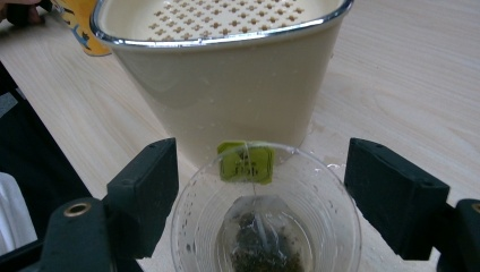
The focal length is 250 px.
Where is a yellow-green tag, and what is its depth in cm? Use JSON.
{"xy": [239, 164], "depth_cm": 11.2}
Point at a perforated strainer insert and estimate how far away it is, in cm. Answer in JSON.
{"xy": [186, 19], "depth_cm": 17.0}
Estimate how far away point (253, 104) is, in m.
0.140
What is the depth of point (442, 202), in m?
0.064
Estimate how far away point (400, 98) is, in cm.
24.7
